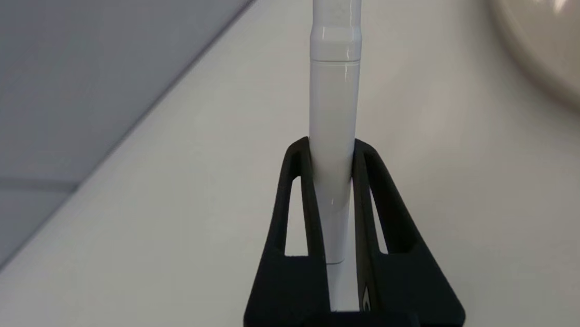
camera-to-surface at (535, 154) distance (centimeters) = 20.8
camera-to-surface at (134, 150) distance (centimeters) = 29.3
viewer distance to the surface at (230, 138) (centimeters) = 27.0
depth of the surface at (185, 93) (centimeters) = 28.7
